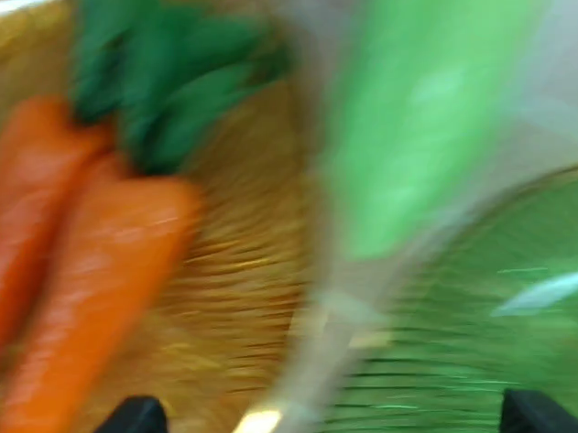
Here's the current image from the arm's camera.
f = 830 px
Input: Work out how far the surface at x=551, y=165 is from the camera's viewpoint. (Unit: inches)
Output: The surface at x=551, y=165 has a depth from the camera of 9.4 inches.
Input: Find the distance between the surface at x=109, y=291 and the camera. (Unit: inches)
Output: The depth at the surface at x=109, y=291 is 10.1 inches.
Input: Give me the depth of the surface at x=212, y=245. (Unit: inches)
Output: The surface at x=212, y=245 is at a depth of 10.8 inches.
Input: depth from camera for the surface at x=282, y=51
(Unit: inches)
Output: The camera sees the surface at x=282, y=51 at a depth of 10.4 inches.
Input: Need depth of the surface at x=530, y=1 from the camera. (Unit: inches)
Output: The distance between the camera and the surface at x=530, y=1 comes out to 9.3 inches.
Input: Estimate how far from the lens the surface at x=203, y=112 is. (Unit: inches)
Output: Relative to the camera, the surface at x=203, y=112 sits at a depth of 10.2 inches.
